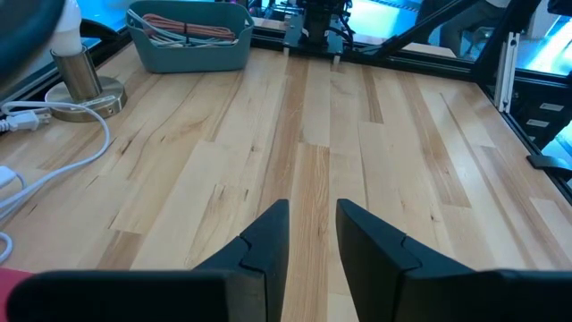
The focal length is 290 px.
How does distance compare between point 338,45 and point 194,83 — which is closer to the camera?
point 194,83

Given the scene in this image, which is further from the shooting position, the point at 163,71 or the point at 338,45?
the point at 338,45

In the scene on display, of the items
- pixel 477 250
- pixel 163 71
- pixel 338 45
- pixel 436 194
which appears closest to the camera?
pixel 477 250

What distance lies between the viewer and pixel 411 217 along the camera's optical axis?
1.203 feet

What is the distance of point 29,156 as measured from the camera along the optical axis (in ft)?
1.23

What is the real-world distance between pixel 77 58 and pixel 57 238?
0.805 ft

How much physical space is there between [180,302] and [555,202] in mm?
559

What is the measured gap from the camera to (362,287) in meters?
0.08

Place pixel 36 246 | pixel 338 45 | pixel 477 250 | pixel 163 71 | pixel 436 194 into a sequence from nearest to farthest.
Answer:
pixel 36 246, pixel 477 250, pixel 436 194, pixel 163 71, pixel 338 45

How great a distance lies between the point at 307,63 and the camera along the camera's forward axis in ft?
2.35

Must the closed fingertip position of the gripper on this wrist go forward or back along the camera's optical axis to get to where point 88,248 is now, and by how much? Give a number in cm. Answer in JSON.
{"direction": "forward", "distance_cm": 18.3}

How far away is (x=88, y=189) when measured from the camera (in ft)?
1.13

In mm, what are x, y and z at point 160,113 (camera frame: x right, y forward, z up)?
(-213, 481, 84)

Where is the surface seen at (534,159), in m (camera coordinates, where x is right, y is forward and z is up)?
(0.416, 0.483, 0.006)

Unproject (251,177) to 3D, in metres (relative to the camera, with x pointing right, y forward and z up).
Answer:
(-0.049, 0.387, -0.019)

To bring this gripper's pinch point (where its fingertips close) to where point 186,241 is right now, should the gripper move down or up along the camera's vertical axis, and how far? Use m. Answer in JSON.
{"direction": "down", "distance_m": 0.065}

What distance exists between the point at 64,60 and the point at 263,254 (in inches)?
18.18

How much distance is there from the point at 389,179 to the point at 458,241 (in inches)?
4.59

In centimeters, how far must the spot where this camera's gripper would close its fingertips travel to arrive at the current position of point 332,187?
28.9

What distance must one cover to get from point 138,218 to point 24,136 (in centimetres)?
23.4

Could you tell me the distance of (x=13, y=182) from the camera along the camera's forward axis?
34.2cm

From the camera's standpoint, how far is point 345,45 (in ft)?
2.34

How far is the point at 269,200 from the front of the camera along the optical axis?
1.205 feet

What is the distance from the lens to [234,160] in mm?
408

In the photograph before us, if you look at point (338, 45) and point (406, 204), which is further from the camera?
point (338, 45)

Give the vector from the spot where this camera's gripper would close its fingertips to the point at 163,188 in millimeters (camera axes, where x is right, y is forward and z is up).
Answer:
(-163, 244, -11)

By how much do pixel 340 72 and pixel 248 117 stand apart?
31.5cm
